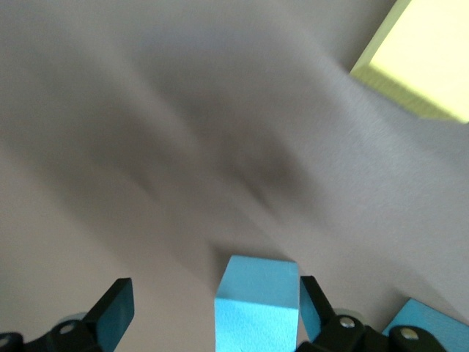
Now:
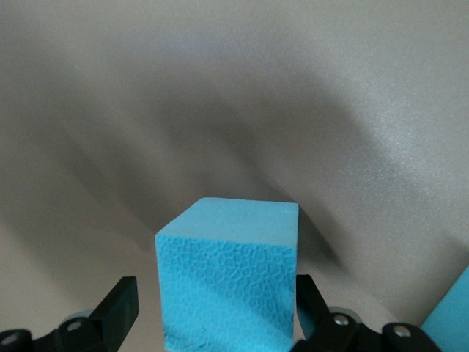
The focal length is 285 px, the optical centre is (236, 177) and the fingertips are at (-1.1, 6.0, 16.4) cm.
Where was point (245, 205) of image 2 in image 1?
[262, 266]
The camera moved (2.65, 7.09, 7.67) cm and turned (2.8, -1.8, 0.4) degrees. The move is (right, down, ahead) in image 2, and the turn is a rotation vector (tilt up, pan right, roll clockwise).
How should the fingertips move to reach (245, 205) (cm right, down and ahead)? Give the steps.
Match in image 1: (262, 266)
Lens distortion: small
Corrected for the turn = (262, 266) rotated by (-2.8, 1.8, -0.4) degrees = (272, 282)
Disparity in y = 282 - 205 = 77 px
Pixels from centre = 282 - 177 = 105 px
Depth = (focal length * move down - pixels from centre * move ahead) / disparity = (285 * 7.09 - 105 * 7.67) / 77 = (2020.65 - 805.35) / 77 = 1215.3 / 77 = 15.8 cm
Right of the camera = (x - centre x) * depth / focal length = (245 - 236) * 15.8 / 285 = 0.5 cm
Down from the camera = (y - centre y) * depth / focal length = (205 - 177) * 15.8 / 285 = 1.6 cm
From the fingertips = (right, down, depth) - fingertips = (0.5, 1.6, 15.8) - (-1.1, 6.0, 16.4) = (1.6, -4.4, -0.6) cm
Between the fingers? no
